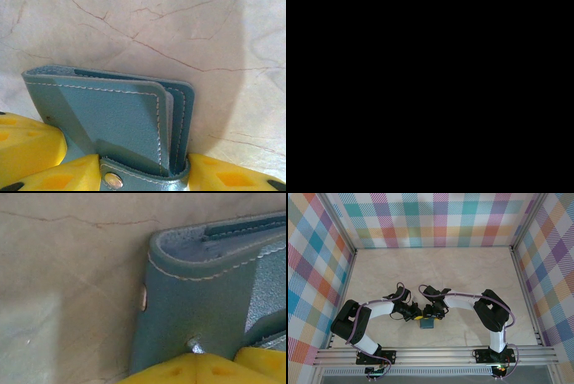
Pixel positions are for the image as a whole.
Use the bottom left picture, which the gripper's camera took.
Operator: In the gripper's own coordinates, how far up or down is the small metal snap stud at (194,344) from its approach axis?
Robot: up by 0.4 inches
Operator: So how far away from us is the small metal snap stud at (194,344) in this picture?
Robot: 3.4 inches
